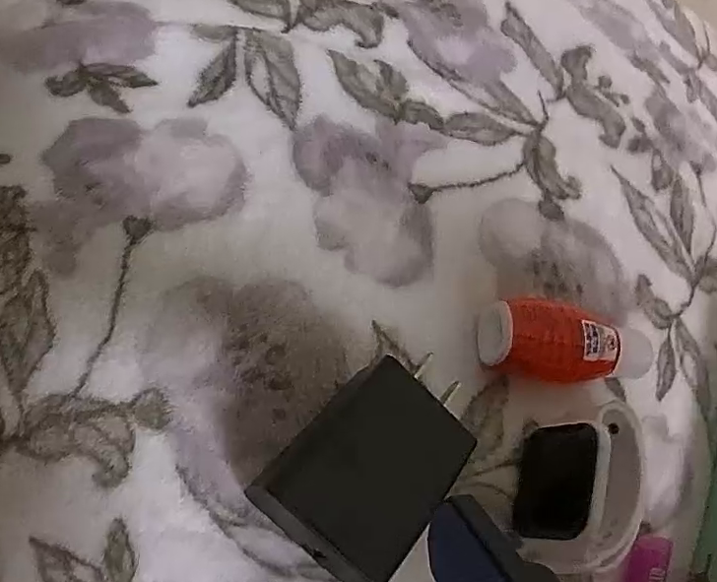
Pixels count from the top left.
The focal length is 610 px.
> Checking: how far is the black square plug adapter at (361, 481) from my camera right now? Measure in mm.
The camera is 148 millimeters from the black square plug adapter at (361, 481).
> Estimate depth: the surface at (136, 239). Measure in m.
I'd say 0.177 meters.
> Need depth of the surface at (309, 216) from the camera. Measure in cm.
Its depth is about 20.0 centimeters.
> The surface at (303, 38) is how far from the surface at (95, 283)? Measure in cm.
13.0 centimeters or so.
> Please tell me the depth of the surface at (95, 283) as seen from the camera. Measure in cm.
Around 16.7 centimeters.
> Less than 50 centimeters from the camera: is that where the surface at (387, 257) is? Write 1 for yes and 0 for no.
1
